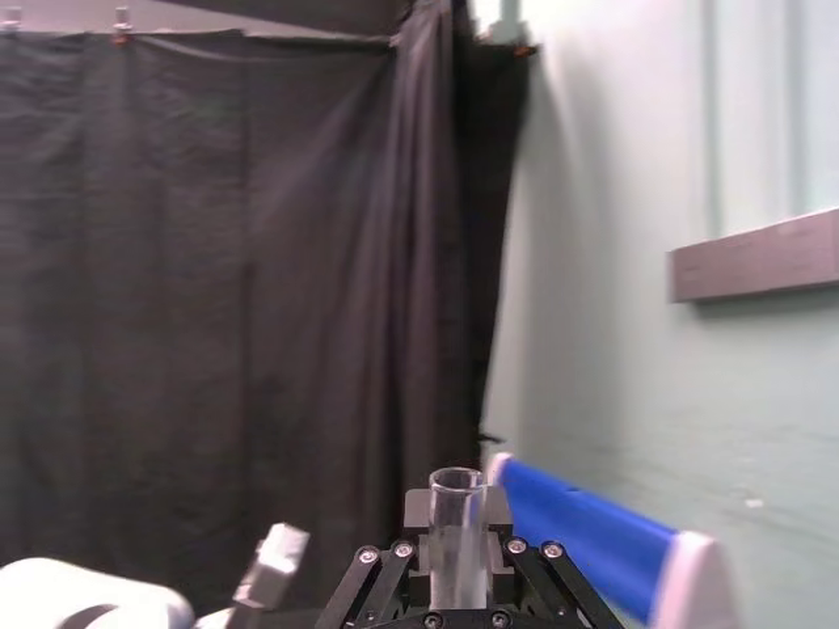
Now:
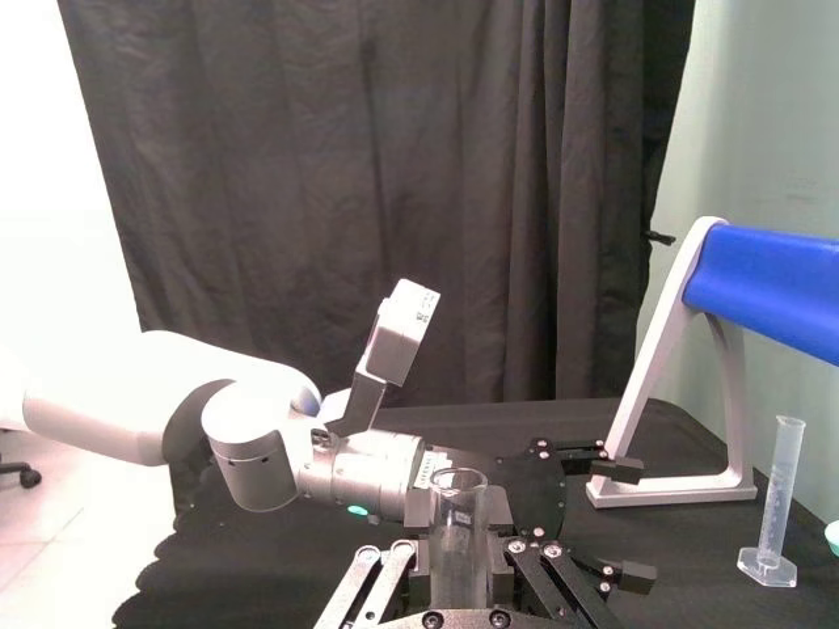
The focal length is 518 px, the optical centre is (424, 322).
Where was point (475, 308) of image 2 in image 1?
[330, 502]
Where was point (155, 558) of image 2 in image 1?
out of view
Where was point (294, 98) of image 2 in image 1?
[173, 303]
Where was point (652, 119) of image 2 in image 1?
[477, 346]
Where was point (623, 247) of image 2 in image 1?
[456, 453]
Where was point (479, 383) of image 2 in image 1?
[331, 578]
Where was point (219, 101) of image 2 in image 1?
[97, 298]
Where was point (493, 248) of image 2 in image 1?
[349, 445]
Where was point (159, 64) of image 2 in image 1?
[40, 261]
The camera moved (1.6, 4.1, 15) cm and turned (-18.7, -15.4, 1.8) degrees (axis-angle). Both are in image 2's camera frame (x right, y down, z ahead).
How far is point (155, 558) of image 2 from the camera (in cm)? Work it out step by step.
Same point in image 1: out of view, so can't triangulate
Estimated depth ≈ 45.1 cm
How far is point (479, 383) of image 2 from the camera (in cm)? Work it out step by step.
Same point in image 1: (331, 578)
Lens distortion: small
With the camera's turn undone = (331, 578) rotated by (18.7, 15.4, -1.8) degrees = (479, 389)
Disparity in y = 389 - 383 = 6 px, too small to triangulate
Estimated depth ≈ 117.7 cm
